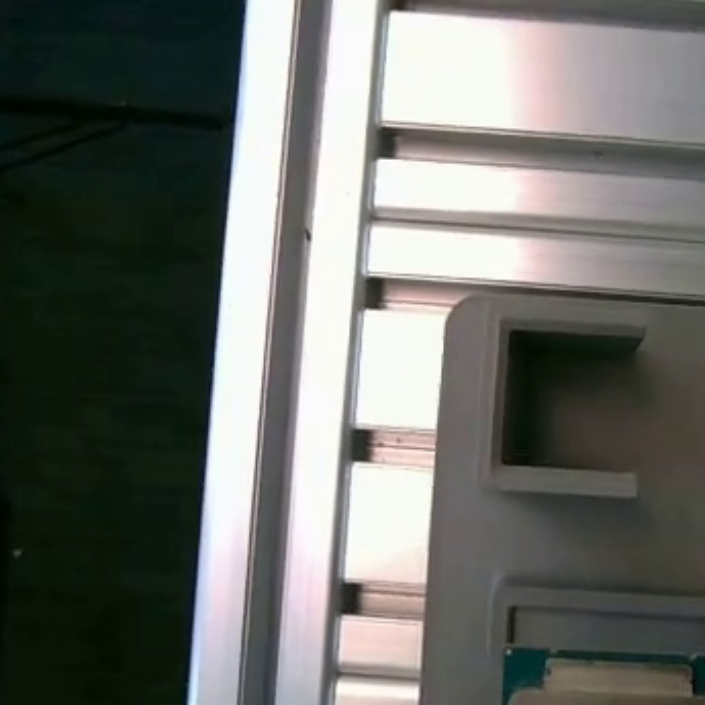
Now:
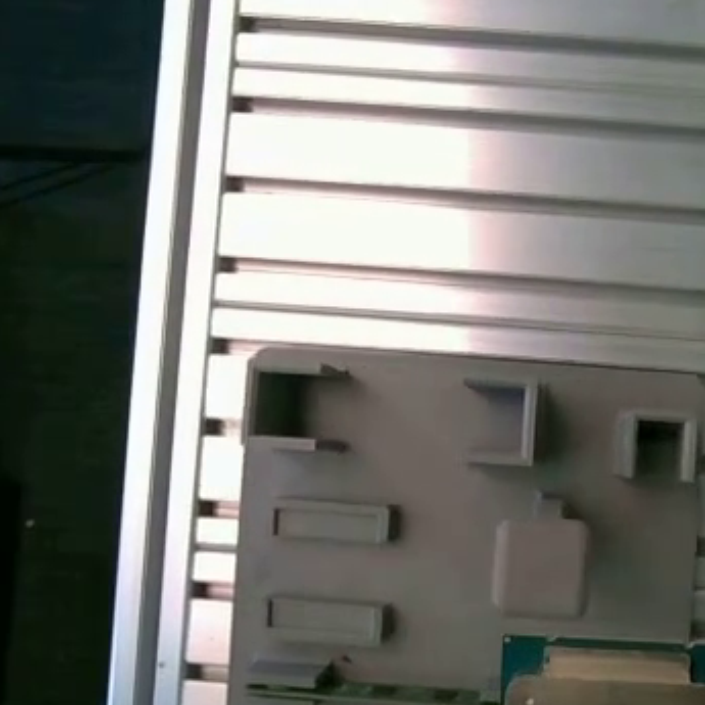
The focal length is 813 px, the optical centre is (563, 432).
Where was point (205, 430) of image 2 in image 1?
[347, 449]
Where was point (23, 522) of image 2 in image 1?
[9, 550]
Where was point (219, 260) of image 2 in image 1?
[375, 134]
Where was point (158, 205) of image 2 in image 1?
[262, 30]
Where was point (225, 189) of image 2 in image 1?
[386, 4]
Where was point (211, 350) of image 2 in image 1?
[360, 300]
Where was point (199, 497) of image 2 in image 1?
[337, 576]
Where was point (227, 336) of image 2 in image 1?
[392, 273]
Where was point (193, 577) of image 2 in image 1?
out of view
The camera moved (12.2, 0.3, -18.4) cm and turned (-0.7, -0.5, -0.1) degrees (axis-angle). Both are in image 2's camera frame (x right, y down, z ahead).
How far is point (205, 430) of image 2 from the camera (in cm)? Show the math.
In image 1: (347, 449)
Lens distortion: small
With the camera's turn undone = (347, 449) rotated by (0.7, 0.5, 0.1) degrees = (355, 439)
Shift in x = 355 - 205 = 150 px
Pixels from centre = 355 - 563 = -208 px
Depth = (focal length · move right - pixels from centre · move ahead) / shift = (813 · 12.2 - (-208) · (-18.4)) / 150 = (9918.6 - 3827.2) / 150 = 6091.4 / 150 = 40.6 cm
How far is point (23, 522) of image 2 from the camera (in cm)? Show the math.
In image 1: (9, 550)
Lens distortion: too large to triangulate
Depth by eye ≈ 121.3 cm
